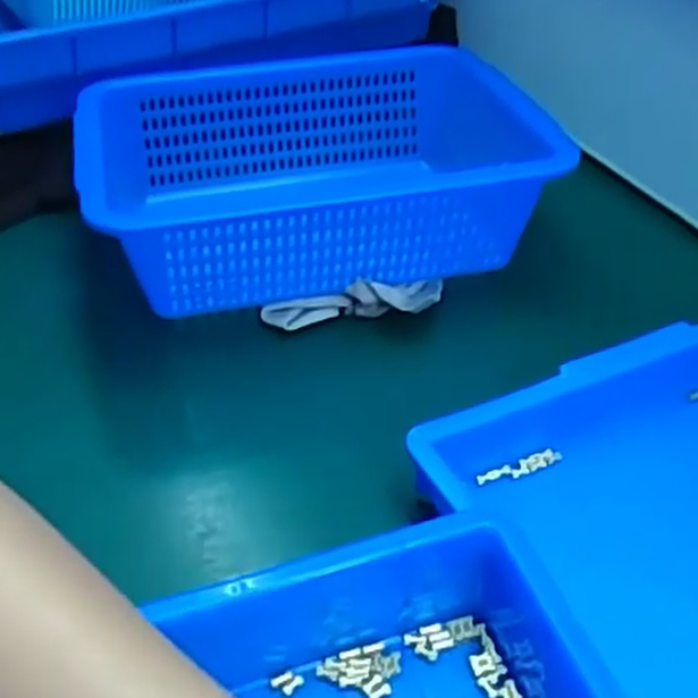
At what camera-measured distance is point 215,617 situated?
370mm

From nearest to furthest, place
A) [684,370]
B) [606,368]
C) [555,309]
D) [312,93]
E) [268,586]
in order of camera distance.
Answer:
[268,586] → [606,368] → [684,370] → [555,309] → [312,93]

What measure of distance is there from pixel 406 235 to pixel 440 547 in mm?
223

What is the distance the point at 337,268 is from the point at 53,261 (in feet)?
0.737

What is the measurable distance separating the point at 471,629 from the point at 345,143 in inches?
16.57

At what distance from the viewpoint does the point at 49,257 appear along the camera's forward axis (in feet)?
2.126

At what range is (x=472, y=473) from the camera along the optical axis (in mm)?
483

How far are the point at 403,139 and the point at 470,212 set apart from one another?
19.4 centimetres

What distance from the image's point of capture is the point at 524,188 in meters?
0.547

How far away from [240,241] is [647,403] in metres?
0.257

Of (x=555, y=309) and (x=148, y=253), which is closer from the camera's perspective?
(x=148, y=253)

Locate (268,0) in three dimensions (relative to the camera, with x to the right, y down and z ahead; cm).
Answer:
(-6.6, -28.4, 71.1)

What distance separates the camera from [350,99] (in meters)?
0.704

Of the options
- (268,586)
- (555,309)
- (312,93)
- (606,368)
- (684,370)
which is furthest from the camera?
(312,93)

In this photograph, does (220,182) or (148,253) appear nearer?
(148,253)

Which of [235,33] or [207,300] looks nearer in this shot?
[207,300]

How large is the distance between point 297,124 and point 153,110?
0.114 metres

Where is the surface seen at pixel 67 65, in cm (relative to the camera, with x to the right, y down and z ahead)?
(-21.9, -22.1, 67.4)

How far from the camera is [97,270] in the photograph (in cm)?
62.4

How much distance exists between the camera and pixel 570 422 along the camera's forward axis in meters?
0.524

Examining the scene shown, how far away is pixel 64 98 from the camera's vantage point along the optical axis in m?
0.701

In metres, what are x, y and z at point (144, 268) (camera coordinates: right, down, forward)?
(-0.123, -0.049, 0.533)

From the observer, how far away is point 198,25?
2.301 feet
